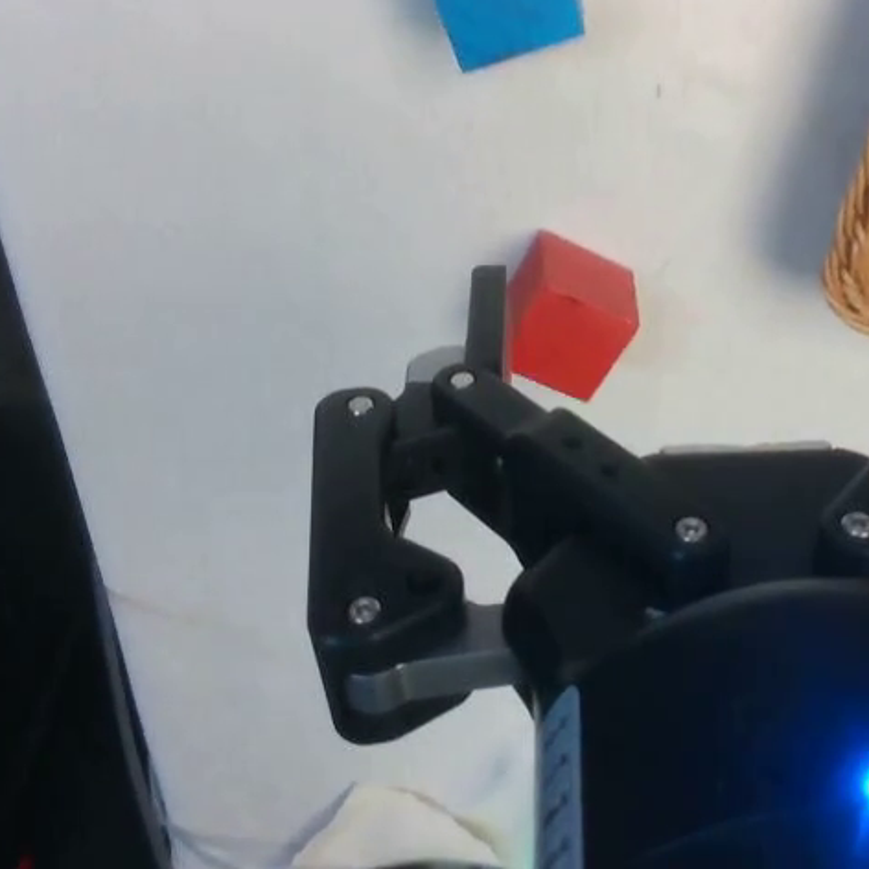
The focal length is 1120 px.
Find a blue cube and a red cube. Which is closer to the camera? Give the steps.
Blue cube: at (507, 17), depth ≈ 40.8 cm
Red cube: at (569, 317), depth ≈ 49.4 cm
Depths: 40.8 < 49.4
Answer: blue cube
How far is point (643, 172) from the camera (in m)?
0.505
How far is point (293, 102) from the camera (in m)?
0.482
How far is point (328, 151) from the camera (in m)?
0.496
